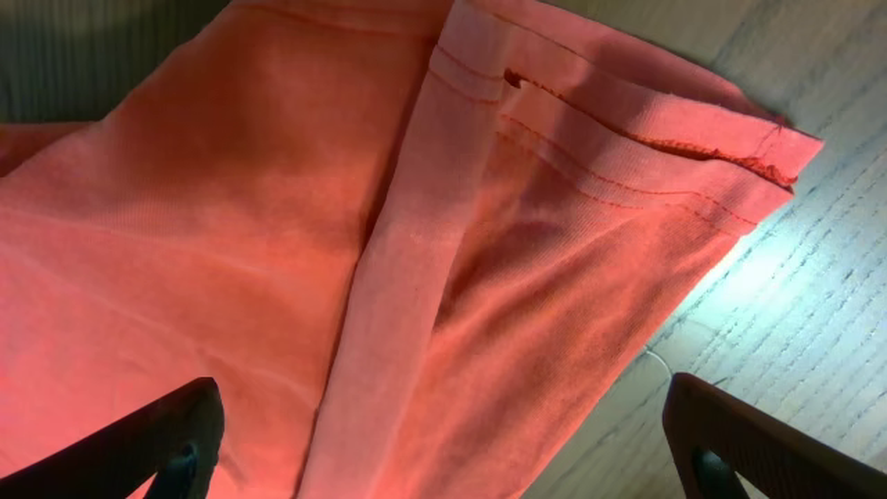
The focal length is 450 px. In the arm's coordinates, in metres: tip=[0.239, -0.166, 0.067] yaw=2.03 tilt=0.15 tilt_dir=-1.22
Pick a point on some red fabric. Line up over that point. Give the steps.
Red fabric: at (383, 234)
Spot straight below the gripper: (472, 259)
Error right in the picture ≈ -0.030 m
Error up in the picture ≈ 0.013 m
Picture right, in the arm's axes = (cos(yaw), sin(yaw)) = (cos(2.03), sin(2.03)) = (-0.443, 0.896)
Picture up, in the arm's axes = (-sin(yaw), cos(yaw)) = (-0.896, -0.443)
Move = error right * picture right + error up * picture up = -0.030 * (-0.443, 0.896) + 0.013 * (-0.896, -0.443) = (0.002, -0.033) m
New position = tip + move = (0.239, -0.166) + (0.002, -0.033) = (0.241, -0.199) m
Distance to move = sqrt(0.002^2 + (-0.033)^2) = 0.033 m
Lined up before the move (within 0.02 m)? 0.033 >= 0.02, so no
